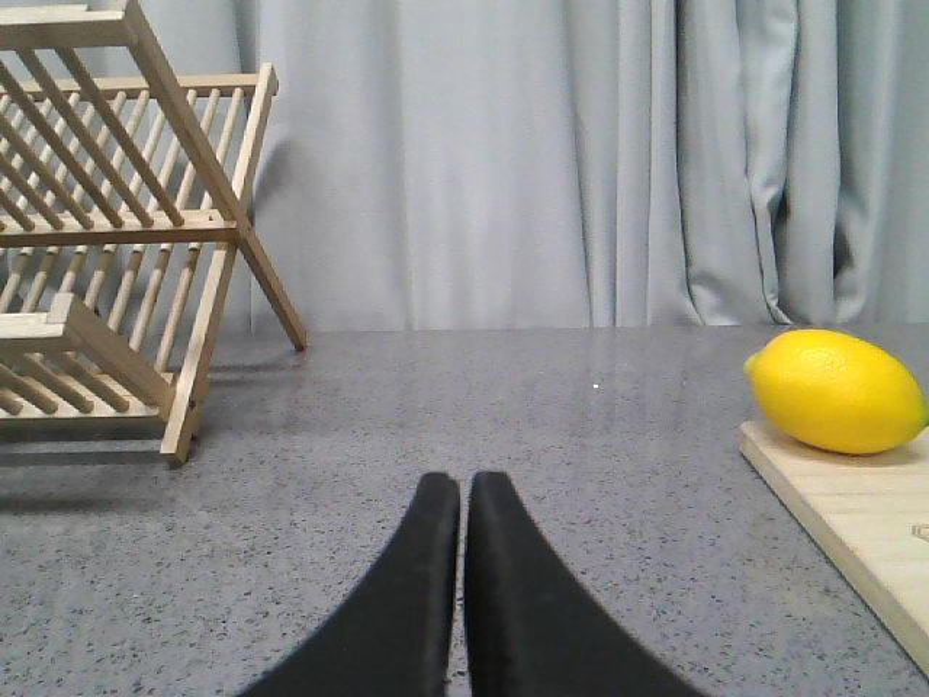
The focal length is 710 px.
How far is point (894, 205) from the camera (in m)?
0.764
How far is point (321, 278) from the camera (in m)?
0.780
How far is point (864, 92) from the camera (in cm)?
70.7
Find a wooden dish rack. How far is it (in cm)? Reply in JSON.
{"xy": [115, 233], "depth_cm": 52.9}
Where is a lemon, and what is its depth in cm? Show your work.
Pixel: (836, 392)
Edges: (818, 448), (855, 337)
Span in the image = sqrt((855 - 818)^2 + (448 - 337)^2) = 117 px
Physical span: about 6.2 cm
Depth = focal length * physical span / span in the image = 710 * 6.2 / 117 = 37.6 cm
